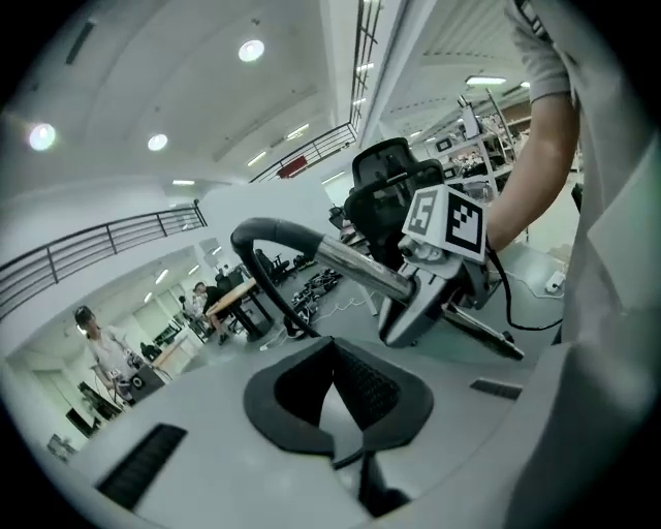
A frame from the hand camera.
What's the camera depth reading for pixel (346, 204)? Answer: About 0.71 m.
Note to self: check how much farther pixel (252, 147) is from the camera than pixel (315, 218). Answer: About 1.77 m.
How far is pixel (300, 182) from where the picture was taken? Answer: About 4.05 m.
